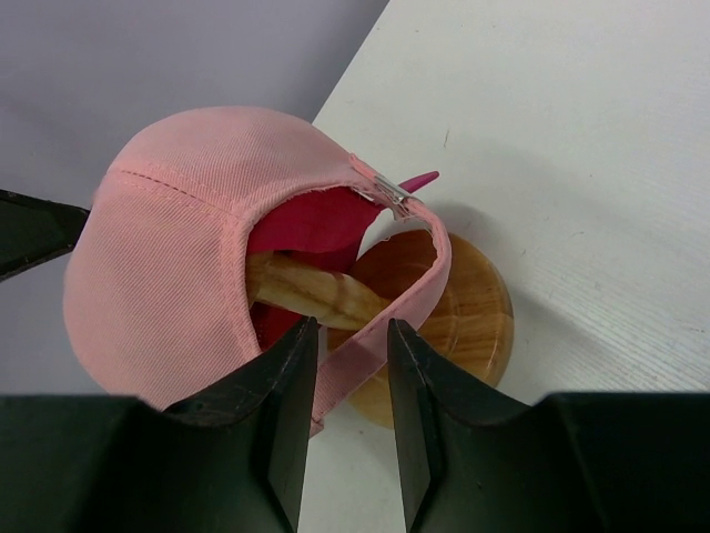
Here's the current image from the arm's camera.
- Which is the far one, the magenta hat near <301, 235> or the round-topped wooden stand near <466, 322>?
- the round-topped wooden stand
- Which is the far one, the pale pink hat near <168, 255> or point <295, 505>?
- the pale pink hat near <168, 255>
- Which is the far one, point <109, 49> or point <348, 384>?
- point <109, 49>
